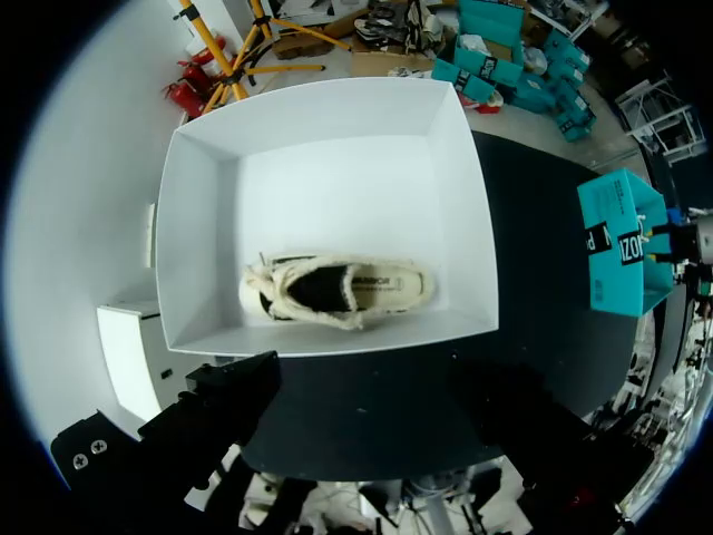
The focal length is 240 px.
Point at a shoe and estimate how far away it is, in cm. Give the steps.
Position in the image: (335, 290)
Edges: (334, 326), (338, 255)
Size in pixels = sqrt((338 - 334)**2 + (326 - 255)**2) = 71 px
Real size ~ 7.5 cm
Depth = focal length * real size / size in pixels = 240 * 7.5 / 71 = 25.4 cm
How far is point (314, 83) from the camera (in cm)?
20.1
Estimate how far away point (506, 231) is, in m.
0.346
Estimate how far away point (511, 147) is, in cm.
34.5
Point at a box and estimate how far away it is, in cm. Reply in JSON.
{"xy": [368, 166], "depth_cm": 33.9}
